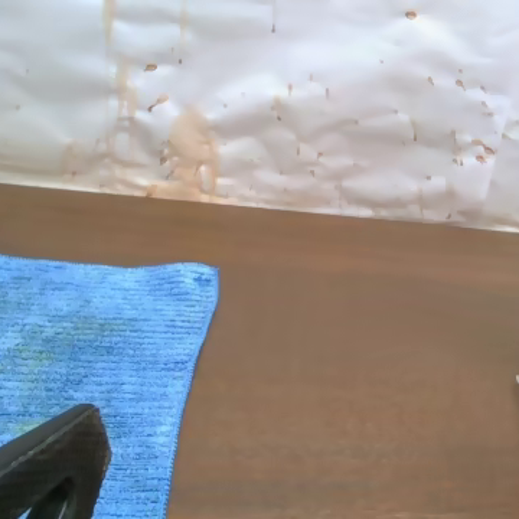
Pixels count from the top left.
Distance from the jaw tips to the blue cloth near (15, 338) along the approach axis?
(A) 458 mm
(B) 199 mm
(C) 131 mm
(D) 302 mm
(B) 199 mm
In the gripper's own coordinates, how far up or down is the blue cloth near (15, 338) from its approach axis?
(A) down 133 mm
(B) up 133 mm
(A) down 133 mm
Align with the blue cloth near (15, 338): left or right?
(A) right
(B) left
(B) left
